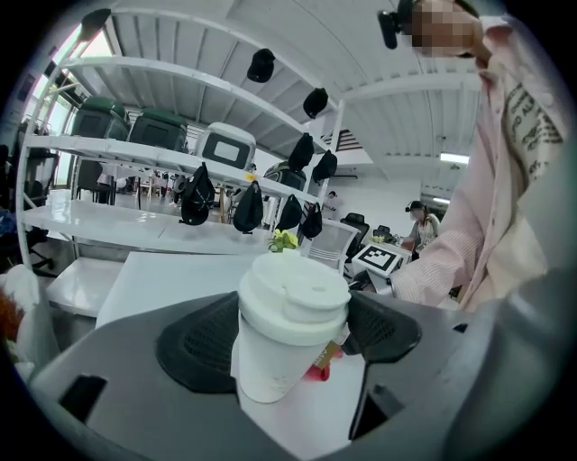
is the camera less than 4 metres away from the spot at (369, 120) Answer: yes
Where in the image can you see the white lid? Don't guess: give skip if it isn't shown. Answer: (287, 329)
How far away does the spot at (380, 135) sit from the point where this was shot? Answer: roughly 2.23 metres
